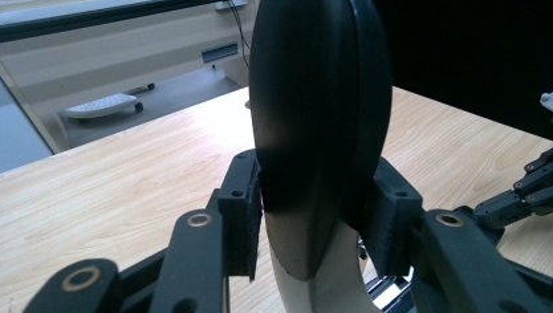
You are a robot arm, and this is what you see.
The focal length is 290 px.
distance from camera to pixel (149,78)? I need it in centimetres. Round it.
141
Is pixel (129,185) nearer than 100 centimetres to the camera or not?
yes
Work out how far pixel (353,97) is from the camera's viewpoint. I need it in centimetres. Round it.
7
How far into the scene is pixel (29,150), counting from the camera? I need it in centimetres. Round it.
119
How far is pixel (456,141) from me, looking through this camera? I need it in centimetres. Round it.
43
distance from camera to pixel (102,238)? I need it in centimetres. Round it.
32
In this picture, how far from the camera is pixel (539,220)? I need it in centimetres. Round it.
30
